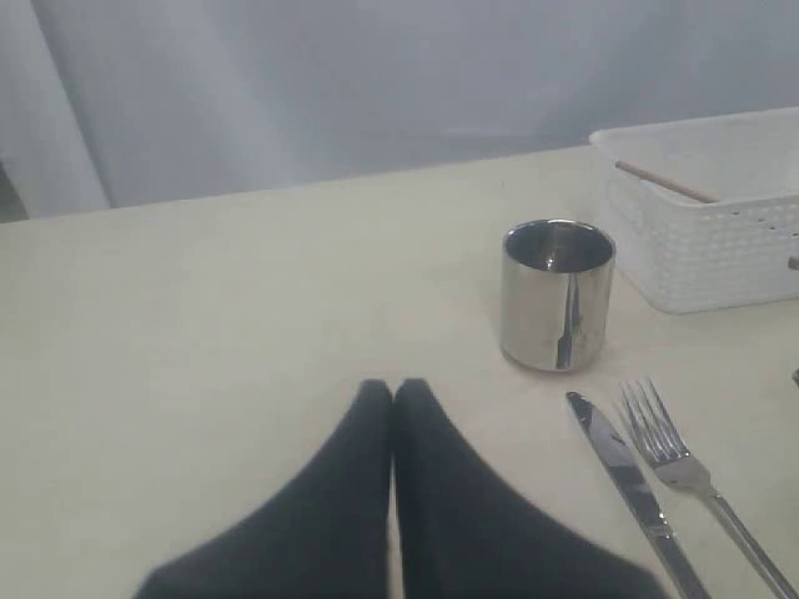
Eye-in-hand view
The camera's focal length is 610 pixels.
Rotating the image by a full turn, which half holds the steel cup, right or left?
right
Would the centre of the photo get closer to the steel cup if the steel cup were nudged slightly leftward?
yes
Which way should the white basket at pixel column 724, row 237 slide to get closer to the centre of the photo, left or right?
left
